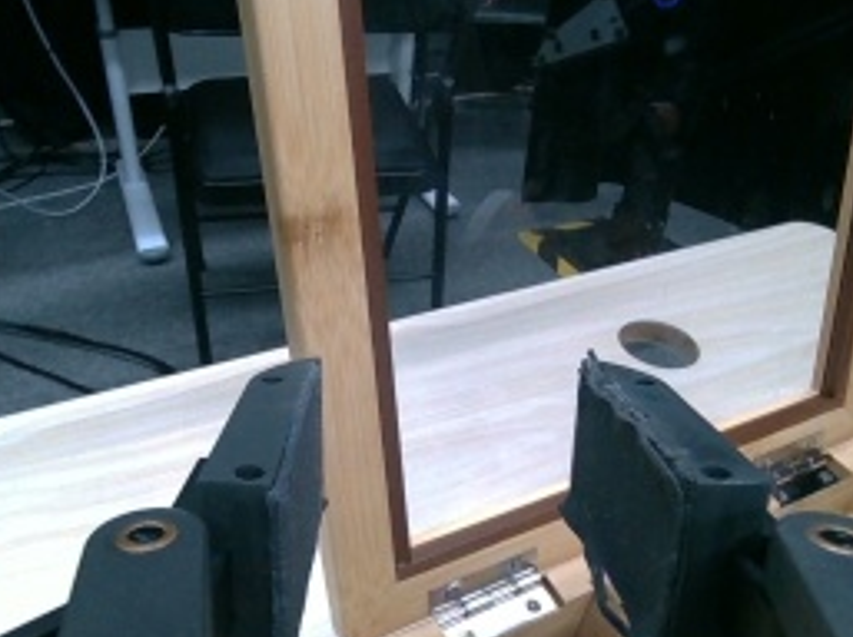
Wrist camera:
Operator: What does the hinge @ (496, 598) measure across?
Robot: 1.8 centimetres
